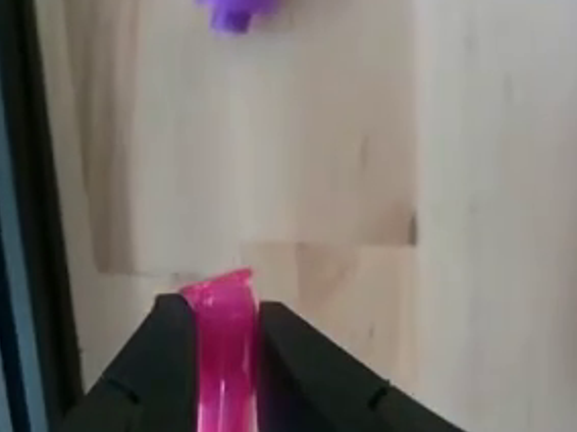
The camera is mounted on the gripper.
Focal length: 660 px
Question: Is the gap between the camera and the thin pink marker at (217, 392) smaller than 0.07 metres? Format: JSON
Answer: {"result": false}

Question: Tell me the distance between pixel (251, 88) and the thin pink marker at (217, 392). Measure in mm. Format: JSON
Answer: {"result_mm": 83}

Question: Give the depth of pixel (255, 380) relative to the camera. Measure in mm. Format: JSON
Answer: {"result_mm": 95}

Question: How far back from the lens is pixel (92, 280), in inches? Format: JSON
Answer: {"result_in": 7.2}

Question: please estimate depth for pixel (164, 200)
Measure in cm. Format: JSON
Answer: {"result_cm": 17.2}

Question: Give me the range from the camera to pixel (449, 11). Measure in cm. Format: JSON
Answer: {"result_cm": 14.8}

